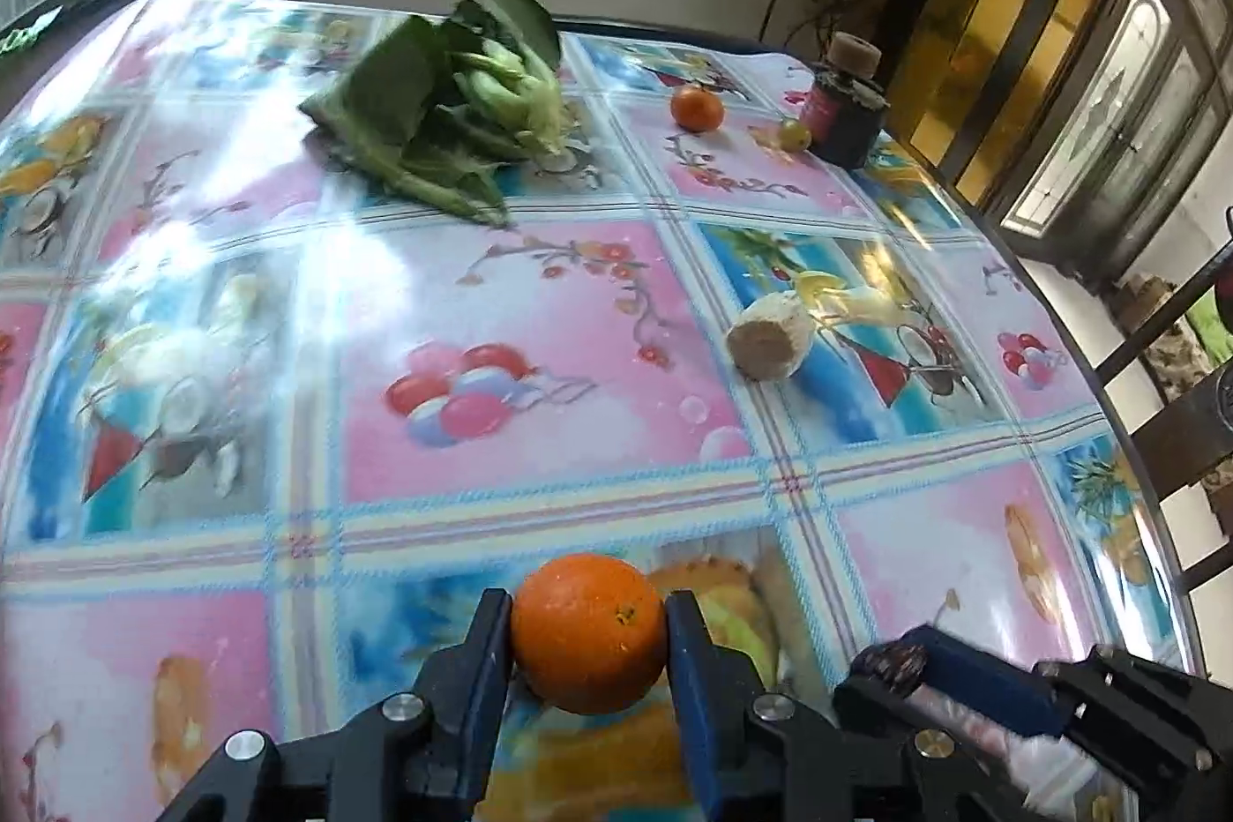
- Give me the width of the orange at (586, 617), please. Use mm. Answer in a sentence.
- The real-world width of the orange at (586, 617) is close to 31 mm.
- How far from the camera would you say the orange at (586, 617) is? Use mm. Answer in a sentence.
- From the viewpoint of this photo, the orange at (586, 617) is 102 mm away.
